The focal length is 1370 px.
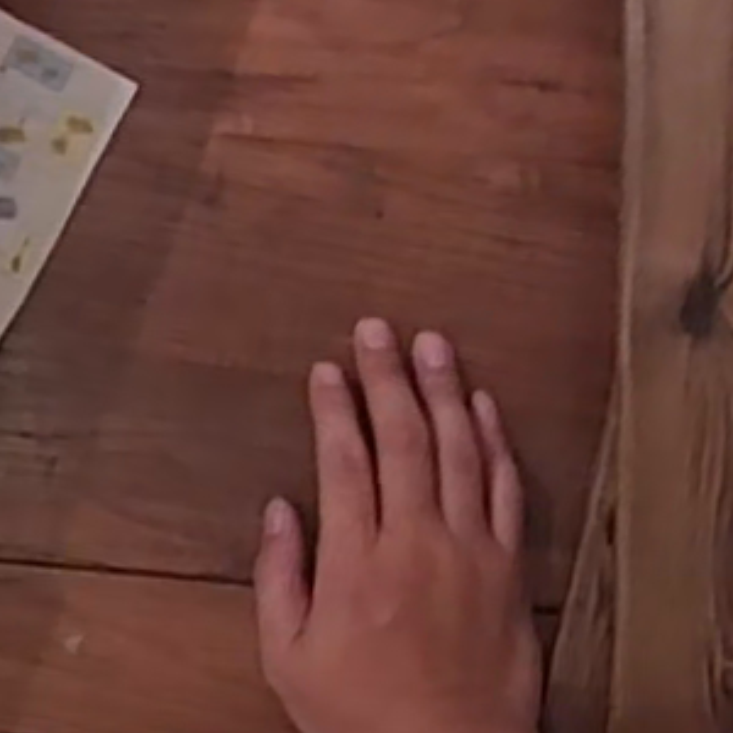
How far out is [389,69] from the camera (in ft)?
1.85

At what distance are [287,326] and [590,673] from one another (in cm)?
18.4

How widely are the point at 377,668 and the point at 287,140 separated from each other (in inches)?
8.38

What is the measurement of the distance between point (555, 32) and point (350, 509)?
0.21 meters

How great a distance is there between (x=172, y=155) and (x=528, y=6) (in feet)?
0.51

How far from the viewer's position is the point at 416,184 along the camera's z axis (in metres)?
0.56

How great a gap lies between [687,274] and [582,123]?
8.4 cm

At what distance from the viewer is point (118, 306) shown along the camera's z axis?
551 millimetres

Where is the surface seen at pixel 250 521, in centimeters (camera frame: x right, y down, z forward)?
(-4.7, 6.3, 54.9)

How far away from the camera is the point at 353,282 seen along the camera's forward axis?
0.56 meters

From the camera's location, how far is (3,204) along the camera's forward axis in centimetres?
55.1

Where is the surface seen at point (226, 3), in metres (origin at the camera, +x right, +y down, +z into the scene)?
(-0.056, -0.145, 0.557)

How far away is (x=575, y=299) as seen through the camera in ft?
1.84

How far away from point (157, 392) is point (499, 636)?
6.58 inches

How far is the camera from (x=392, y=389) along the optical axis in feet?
1.75

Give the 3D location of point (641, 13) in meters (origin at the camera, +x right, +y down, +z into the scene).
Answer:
(0.099, -0.127, 0.507)

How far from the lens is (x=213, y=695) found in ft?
1.80

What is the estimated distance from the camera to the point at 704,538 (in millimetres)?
522
